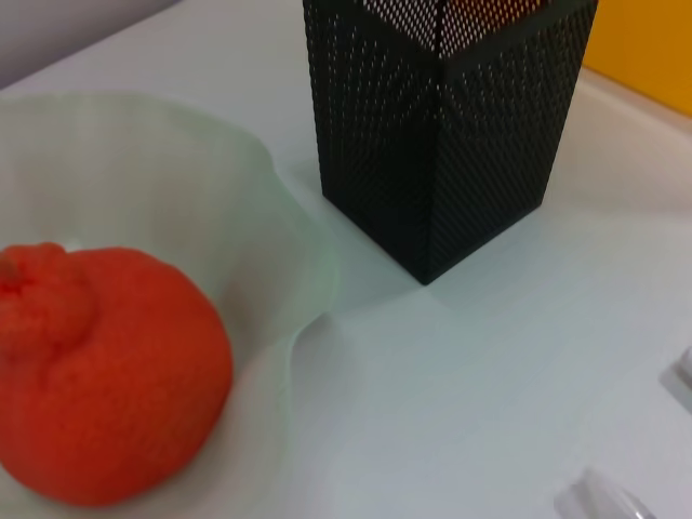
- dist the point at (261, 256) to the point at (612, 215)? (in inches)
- Around 6.2 inches.
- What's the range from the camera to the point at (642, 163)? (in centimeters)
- It's about 31.1 centimeters away.
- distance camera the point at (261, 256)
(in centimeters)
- The depth is 24.5 centimeters.
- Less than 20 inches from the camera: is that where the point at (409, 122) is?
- Yes.
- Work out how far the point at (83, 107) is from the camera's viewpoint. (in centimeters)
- Roughly 27.5 centimeters.
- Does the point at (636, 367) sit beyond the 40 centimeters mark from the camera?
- No.
